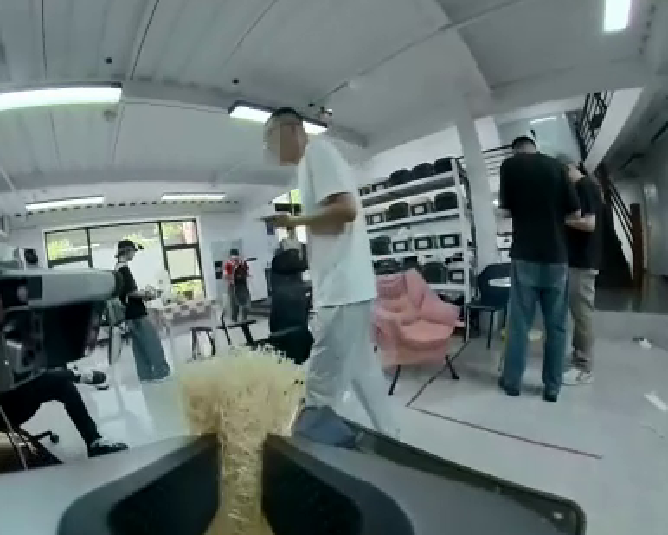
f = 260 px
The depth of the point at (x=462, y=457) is 121.3 centimeters.
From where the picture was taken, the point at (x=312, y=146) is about 100.7 centimeters away.
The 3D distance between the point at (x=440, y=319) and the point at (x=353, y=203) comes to 155.5 centimeters.
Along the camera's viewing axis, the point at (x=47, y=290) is 13.0 centimeters out.
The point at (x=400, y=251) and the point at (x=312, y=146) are 282.6 centimeters apart.
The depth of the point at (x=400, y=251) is 365.6 centimeters.
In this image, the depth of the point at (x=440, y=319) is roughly 215.3 centimeters.
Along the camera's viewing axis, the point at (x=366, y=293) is 104.1 centimeters out.
